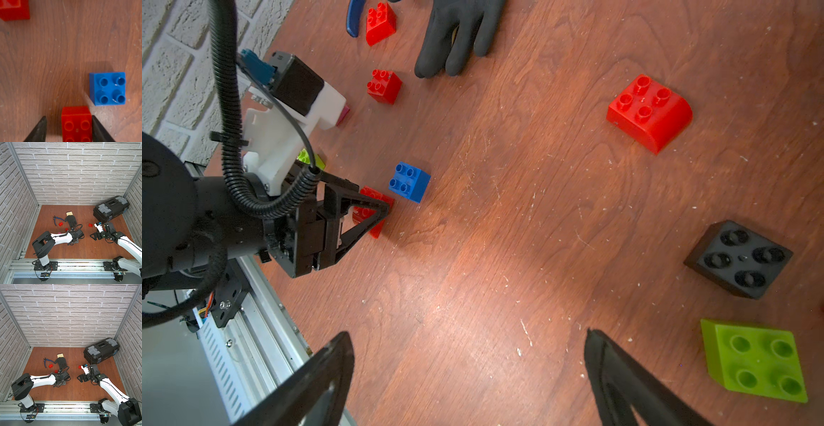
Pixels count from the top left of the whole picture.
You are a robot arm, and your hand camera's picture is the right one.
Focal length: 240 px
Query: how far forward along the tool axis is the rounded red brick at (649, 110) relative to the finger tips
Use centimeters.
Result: About 12.3 centimeters.
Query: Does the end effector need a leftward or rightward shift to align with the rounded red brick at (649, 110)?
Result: Easy: right.
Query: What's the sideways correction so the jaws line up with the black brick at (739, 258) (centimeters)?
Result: Close to 15.7 centimeters right.
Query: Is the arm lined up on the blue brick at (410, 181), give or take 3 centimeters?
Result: nope
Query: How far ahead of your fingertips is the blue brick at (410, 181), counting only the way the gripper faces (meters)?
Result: 0.171 meters from the fingertips.
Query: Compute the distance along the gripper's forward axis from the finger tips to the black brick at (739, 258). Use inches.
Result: Close to 2.1 inches.
